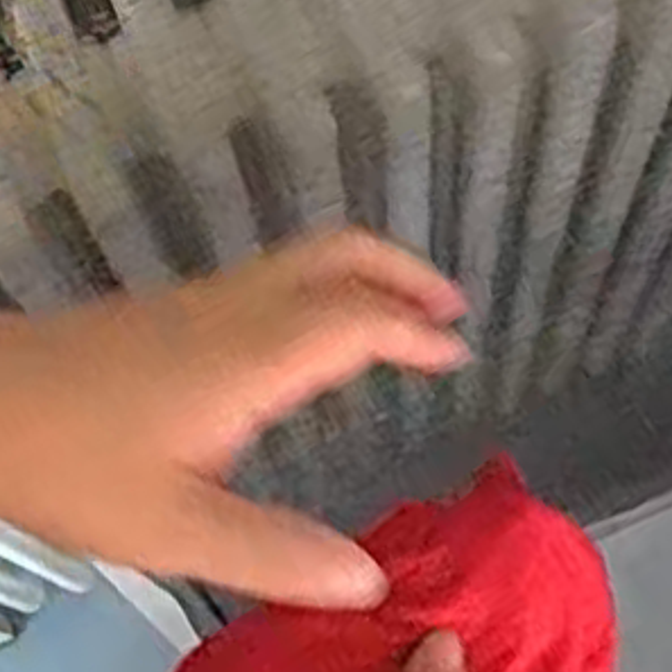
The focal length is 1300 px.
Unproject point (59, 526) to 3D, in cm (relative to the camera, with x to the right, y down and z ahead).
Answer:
(-6.9, 4.7, 33.2)

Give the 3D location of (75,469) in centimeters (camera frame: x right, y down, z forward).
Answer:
(-6.5, 3.3, 32.8)

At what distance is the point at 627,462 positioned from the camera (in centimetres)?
118.6

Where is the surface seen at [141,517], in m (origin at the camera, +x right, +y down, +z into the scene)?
(-0.048, 0.045, 0.330)

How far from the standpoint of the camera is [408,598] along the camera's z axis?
43.9 centimetres

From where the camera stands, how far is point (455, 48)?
61.9 cm

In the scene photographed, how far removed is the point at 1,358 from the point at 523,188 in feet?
1.58

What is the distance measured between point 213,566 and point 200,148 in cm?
31.1

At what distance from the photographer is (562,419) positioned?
3.737 feet

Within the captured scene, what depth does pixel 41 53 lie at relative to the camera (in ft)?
1.89

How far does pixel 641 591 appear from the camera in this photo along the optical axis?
128.7cm

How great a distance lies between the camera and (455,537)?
1.463 feet

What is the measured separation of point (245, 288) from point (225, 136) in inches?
10.17

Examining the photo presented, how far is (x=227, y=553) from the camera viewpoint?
0.34m

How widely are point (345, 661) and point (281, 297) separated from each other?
5.70 inches

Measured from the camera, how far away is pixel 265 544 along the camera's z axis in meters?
0.34
